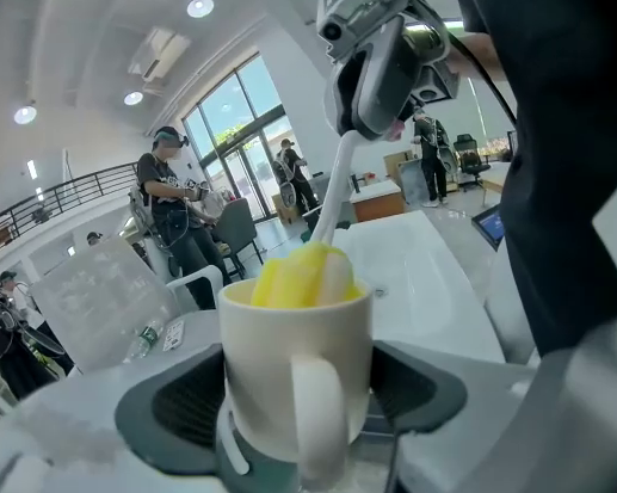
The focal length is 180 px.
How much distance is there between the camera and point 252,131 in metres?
4.091

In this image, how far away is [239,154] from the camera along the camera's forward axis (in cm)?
448.4

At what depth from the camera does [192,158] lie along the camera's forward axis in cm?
462.7

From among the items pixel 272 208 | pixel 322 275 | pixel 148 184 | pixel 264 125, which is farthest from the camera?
pixel 272 208

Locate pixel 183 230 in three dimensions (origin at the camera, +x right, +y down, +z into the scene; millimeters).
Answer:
(-900, -120, 1123)

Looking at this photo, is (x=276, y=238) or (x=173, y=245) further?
(x=276, y=238)

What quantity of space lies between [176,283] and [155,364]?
338mm

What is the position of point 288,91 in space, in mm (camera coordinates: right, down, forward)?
(-385, -3412, 3247)

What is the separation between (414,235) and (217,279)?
69.0cm

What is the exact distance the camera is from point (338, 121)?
11.0cm

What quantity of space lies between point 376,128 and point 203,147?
6.274 metres

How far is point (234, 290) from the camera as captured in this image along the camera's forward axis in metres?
0.079

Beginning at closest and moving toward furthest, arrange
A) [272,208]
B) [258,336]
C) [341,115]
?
1. [258,336]
2. [341,115]
3. [272,208]

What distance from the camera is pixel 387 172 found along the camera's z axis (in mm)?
3479

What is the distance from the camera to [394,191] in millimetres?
1317

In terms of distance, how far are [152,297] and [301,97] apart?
14.466ft

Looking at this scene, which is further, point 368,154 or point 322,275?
point 368,154

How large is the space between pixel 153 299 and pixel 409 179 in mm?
3932

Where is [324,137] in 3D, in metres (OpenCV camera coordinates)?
(0.362, -2.364, 3.602)

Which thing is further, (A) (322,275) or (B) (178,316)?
(B) (178,316)

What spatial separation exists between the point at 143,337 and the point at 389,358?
0.749 metres

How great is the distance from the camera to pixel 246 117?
3938mm

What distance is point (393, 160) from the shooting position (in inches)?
131.54
